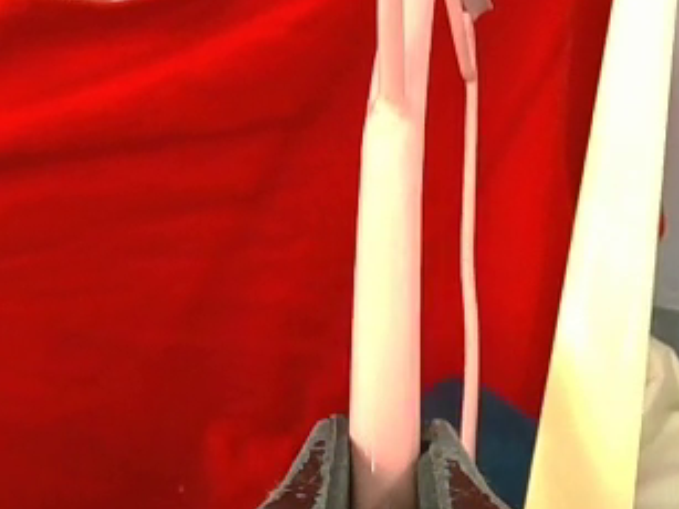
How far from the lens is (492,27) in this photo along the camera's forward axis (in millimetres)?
435

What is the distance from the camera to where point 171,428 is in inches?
17.58

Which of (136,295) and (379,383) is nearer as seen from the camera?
(379,383)

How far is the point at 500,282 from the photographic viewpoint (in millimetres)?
495

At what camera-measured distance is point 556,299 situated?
503 millimetres

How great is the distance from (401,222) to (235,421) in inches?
13.72

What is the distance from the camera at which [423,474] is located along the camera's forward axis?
0.380 feet

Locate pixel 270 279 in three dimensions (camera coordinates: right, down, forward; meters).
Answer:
(-0.034, 0.014, 0.439)

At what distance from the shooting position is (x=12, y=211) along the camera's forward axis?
34.6 centimetres

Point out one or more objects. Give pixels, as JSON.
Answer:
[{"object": "thin pink plastic hanger", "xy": [385, 237]}]

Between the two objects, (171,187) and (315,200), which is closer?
(171,187)

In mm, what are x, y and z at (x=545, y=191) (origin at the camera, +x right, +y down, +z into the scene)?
(116, -35, 487)

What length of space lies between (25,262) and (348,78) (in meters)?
0.15

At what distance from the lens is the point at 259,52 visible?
0.36 m

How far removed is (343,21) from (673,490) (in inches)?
14.19

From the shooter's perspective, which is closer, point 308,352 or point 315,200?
point 315,200

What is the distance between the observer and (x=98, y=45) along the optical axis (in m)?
0.33
